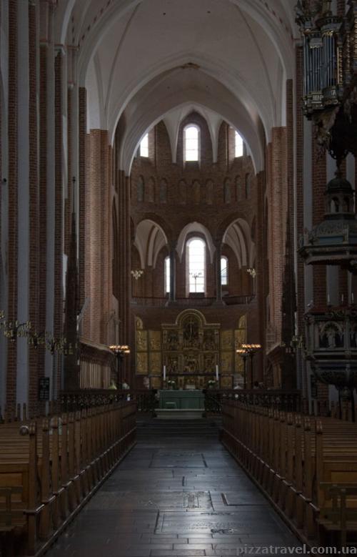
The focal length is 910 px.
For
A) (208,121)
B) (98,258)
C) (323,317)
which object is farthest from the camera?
(208,121)

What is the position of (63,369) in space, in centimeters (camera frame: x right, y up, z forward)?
(-341, -268, 2708)

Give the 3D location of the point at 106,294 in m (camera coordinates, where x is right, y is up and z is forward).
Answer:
(-3.04, -0.70, 38.81)

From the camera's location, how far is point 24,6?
2252 centimetres

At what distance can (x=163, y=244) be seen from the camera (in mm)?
56844

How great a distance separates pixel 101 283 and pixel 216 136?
55.9 ft

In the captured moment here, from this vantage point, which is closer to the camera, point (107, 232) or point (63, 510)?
point (63, 510)

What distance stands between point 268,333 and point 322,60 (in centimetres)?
2741

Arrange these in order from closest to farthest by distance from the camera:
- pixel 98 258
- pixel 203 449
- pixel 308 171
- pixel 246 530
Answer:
pixel 246 530, pixel 203 449, pixel 308 171, pixel 98 258

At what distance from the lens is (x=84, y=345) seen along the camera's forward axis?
31062mm

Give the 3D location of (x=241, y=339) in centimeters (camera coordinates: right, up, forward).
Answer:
(336, -323, 4862)

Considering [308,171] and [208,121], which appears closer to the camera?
[308,171]

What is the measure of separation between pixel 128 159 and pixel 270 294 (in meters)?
11.5

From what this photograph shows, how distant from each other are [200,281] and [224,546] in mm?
47307

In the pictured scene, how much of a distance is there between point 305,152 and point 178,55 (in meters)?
15.5

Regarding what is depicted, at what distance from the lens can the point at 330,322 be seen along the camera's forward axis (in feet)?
43.6

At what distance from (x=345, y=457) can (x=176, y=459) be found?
35.3 feet

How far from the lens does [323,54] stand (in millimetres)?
13148

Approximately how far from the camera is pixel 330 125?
42.3 feet

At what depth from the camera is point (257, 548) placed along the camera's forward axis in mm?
8445

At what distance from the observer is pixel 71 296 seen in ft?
90.1

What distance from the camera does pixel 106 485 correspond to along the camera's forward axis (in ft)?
44.7
